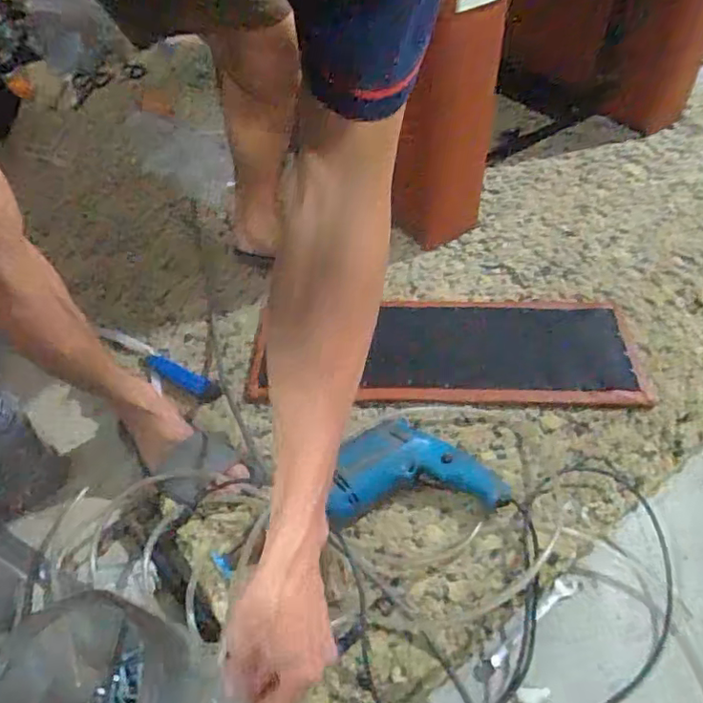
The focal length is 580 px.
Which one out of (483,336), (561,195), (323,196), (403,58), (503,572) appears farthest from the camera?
(561,195)

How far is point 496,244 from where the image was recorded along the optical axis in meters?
1.167

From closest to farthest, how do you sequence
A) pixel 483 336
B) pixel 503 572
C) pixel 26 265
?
1. pixel 26 265
2. pixel 503 572
3. pixel 483 336

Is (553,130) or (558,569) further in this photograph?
(553,130)

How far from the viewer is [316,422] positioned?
416 millimetres

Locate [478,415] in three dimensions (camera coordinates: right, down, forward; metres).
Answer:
(0.193, 0.098, 0.885)

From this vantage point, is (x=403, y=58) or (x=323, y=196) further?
(x=323, y=196)

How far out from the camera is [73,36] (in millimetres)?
1773

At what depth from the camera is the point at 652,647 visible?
71.0 cm

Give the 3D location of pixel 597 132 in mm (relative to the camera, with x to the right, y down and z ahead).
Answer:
(602, -537, 1425)

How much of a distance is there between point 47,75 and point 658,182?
5.730 ft

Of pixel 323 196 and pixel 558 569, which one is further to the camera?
pixel 558 569

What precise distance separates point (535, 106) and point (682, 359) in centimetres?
82.4

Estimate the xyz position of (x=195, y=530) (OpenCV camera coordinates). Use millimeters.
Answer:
(-206, 236, 766)

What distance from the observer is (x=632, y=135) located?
1.376m

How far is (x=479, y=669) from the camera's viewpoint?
2.256 feet

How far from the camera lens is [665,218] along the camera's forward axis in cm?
122.2

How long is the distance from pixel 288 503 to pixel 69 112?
5.641 ft

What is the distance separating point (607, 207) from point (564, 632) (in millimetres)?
892

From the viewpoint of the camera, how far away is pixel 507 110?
146.5 cm

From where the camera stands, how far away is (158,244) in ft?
3.909

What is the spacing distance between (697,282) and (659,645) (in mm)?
673

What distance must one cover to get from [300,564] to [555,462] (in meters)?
0.518
